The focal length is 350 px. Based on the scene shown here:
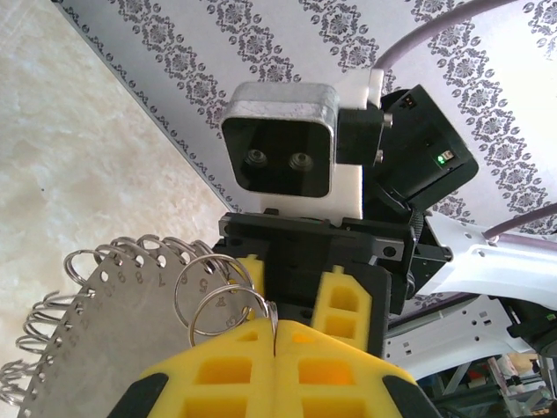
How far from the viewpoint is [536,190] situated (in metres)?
0.676

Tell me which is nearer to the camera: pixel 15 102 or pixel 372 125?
pixel 372 125

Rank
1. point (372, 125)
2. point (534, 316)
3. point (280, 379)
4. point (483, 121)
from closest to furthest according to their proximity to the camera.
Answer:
point (280, 379), point (372, 125), point (534, 316), point (483, 121)

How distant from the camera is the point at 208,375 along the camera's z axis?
0.071 m

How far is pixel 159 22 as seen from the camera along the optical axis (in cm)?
60.9

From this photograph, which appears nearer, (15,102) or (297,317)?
(297,317)

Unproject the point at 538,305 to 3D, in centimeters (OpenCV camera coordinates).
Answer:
(28.2, 10.5, 37.5)

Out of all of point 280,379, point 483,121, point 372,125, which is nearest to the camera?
point 280,379

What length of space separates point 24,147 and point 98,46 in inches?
14.29

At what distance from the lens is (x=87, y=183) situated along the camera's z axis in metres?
0.420

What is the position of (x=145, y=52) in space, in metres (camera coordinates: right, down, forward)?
(-0.247, -0.291, 0.637)

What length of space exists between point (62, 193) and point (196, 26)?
389 mm

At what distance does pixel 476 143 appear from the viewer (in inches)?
25.42

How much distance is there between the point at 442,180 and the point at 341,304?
0.124 m

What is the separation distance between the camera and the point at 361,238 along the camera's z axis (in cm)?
15.3

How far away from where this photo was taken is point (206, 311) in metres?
0.125

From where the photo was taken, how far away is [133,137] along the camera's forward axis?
0.536 meters

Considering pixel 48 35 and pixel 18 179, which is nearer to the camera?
pixel 18 179

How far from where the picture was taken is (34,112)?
40.5 cm

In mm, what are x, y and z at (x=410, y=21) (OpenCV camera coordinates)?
(214, -304, 562)

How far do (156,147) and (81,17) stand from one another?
29.6 cm

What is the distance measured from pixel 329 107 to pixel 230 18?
22.20 inches

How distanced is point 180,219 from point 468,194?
559 mm
